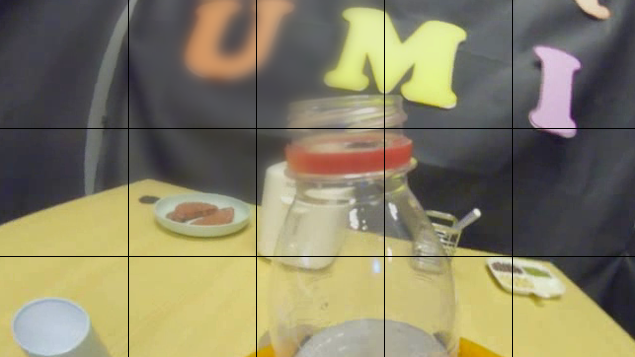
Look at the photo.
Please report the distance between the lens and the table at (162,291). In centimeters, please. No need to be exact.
39 cm.
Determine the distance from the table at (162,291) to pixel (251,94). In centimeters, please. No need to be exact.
65 cm.
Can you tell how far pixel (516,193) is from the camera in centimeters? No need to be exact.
73 cm.
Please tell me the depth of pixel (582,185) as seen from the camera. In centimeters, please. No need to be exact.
68 cm.
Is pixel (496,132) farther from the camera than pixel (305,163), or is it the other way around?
Pixel (496,132).
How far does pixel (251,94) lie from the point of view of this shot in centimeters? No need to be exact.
87 cm.
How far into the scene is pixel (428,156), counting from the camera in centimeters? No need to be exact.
77 cm.
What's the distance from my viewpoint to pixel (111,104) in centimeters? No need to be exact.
98 cm.
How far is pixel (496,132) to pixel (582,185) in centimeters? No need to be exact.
32 cm.
